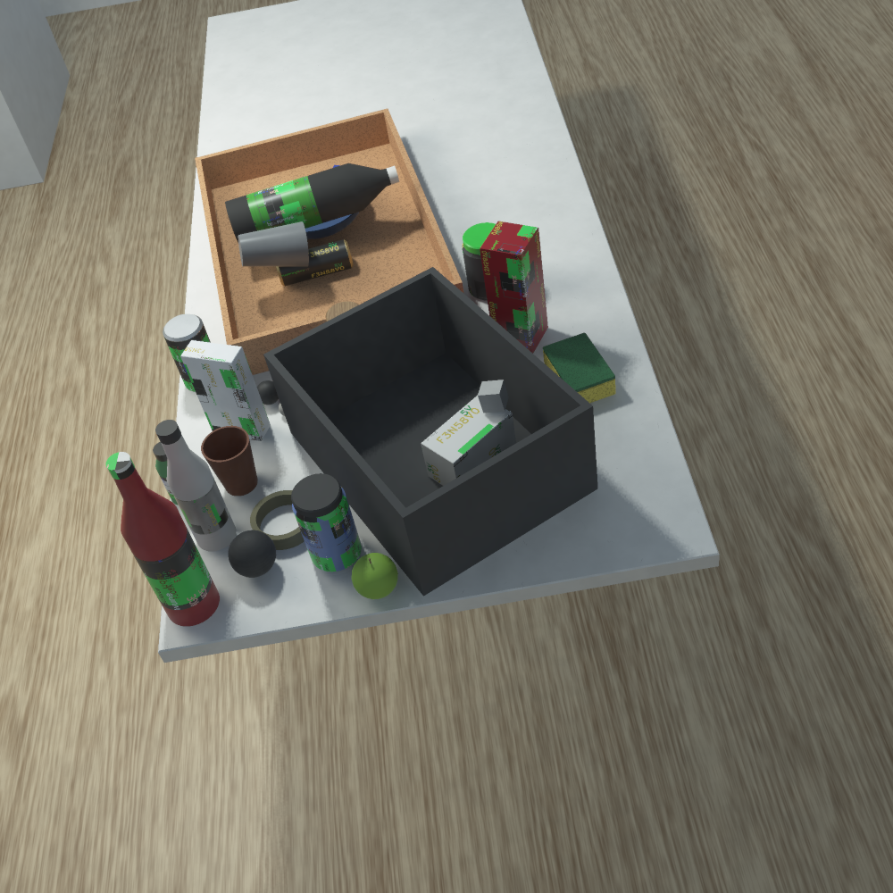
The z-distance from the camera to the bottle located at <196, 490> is 1.5 meters.
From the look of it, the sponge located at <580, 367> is 1.7 meters from the camera.
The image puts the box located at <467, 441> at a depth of 1.6 meters.
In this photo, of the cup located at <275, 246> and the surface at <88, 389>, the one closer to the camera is the cup located at <275, 246>.
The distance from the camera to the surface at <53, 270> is 3.4 meters.
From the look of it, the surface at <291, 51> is 2.6 meters from the camera.
